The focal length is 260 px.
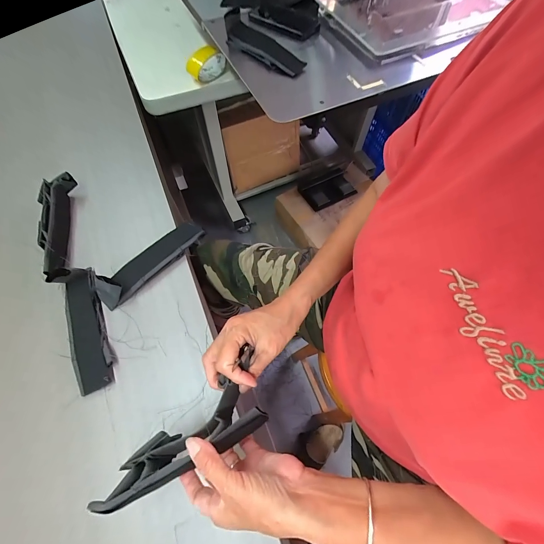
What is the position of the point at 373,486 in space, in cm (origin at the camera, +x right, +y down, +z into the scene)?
(9.4, 19.9, 24.4)

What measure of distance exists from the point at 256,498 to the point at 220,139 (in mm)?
1135

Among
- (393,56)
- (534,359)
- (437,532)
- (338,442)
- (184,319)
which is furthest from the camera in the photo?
(338,442)

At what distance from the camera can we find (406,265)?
0.218 metres

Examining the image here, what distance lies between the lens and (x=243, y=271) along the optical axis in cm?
51.7

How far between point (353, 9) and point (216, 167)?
0.724 meters

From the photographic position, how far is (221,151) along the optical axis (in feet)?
3.676

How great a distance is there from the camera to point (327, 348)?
44.5 cm

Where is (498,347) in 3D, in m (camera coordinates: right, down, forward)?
(0.139, 0.046, 0.161)

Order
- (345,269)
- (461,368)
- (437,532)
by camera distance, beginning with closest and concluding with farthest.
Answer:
(461,368)
(437,532)
(345,269)

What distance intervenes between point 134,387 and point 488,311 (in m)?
0.424

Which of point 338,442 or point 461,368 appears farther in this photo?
point 338,442

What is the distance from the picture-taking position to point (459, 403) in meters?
0.175

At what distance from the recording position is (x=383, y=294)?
241mm

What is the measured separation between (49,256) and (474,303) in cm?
55.1

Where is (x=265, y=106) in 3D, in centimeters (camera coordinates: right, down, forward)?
(-1.1, -31.4, 49.8)

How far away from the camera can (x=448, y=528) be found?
216 mm

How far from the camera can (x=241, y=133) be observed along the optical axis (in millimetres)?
1100

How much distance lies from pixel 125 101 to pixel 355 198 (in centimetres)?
93.7

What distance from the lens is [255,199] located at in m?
1.325

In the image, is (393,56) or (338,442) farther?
(338,442)

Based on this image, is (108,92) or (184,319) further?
(108,92)

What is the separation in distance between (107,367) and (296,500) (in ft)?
1.020
